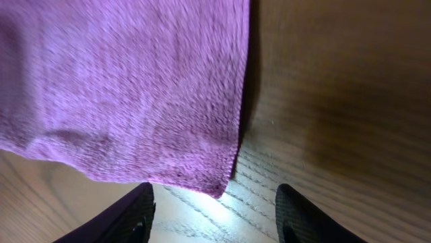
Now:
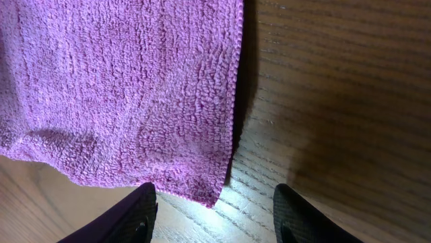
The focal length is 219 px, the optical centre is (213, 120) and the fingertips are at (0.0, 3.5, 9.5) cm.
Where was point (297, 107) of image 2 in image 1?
[295, 109]
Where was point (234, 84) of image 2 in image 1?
[241, 88]
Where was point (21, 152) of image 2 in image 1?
[37, 152]
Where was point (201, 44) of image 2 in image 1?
[211, 53]
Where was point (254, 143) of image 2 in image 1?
[257, 141]
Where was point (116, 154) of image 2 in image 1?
[132, 150]
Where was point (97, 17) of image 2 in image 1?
[116, 28]
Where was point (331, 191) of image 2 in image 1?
[324, 181]
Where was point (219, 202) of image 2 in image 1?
[224, 194]
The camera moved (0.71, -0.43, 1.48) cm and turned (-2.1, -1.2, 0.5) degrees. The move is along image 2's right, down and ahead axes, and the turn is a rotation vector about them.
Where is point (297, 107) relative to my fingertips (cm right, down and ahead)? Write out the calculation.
Same point in image 1: (295, 109)
Lens distortion: small
Corrected for the turn = (295, 109) rotated by (2.1, 1.2, -0.5) degrees = (300, 100)
Parallax in y = 100 − 107 = -7 px, too small to triangulate
Depth by eye ≈ 9.4 cm
Right of the camera = (x − centre x) × depth ÷ focal length = (297 − 213) × 9.4 ÷ 219 = 3.6 cm
Down from the camera = (y − centre y) × depth ÷ focal length = (107 − 120) × 9.4 ÷ 219 = -0.6 cm
Offset = (right, down, depth) − fingertips = (3.6, -0.6, 9.4) − (0.0, 3.5, 9.5) = (3.6, -4.1, -0.1) cm
Between the fingers? no
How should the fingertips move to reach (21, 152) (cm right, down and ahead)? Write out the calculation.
Same point in image 1: (37, 152)
Lens distortion: small
Corrected for the turn = (37, 152) rotated by (2.1, 1.2, -0.5) degrees = (45, 145)
Parallax in x = 45 − 21 = 24 px
Pixels from centre = 45 − 213 = -168 px
Depth = (focal length × move right − pixels from centre × move ahead) ÷ parallax = (219 × 0.71 − (-168) × 1.48) ÷ 24 = (155.49 − (-248.64)) ÷ 24 = 404.13 ÷ 24 = 16.8 cm
Right of the camera ≈ -14.9 cm
Down from the camera ≈ 2.5 cm
Offset = (right, down, depth) − fingertips = (-14.9, 2.5, 16.8) − (0.0, 3.5, 9.5) = (-14.9, -1.0, 7.3) cm
Between the fingers? no
